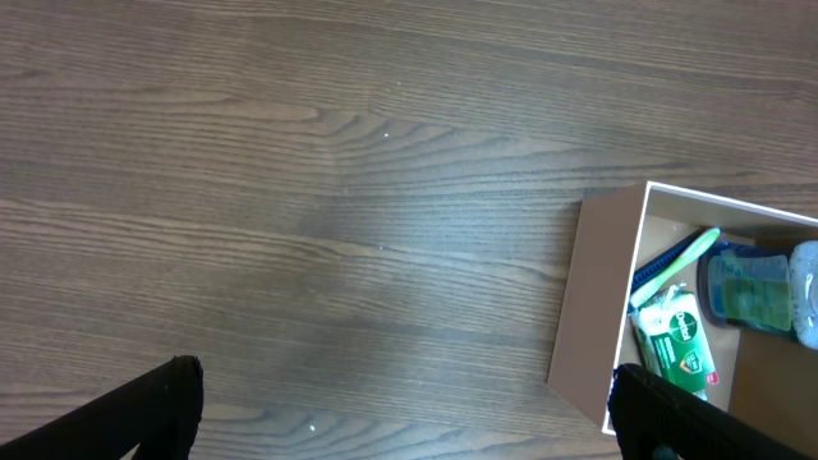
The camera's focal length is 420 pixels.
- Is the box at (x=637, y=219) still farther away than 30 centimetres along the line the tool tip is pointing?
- no
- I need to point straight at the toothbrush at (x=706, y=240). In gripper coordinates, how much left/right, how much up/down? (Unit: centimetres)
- 28.1 centimetres right; 10.8 centimetres down
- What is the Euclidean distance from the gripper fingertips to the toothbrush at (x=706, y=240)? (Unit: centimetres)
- 41.0 centimetres
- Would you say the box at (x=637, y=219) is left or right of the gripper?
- right
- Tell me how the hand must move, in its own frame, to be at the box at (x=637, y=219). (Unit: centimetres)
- 16.9 centimetres right; 5.5 centimetres down; 21.0 centimetres forward
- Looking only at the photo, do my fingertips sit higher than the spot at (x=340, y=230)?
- no
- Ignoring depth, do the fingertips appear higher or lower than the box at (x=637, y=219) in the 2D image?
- lower
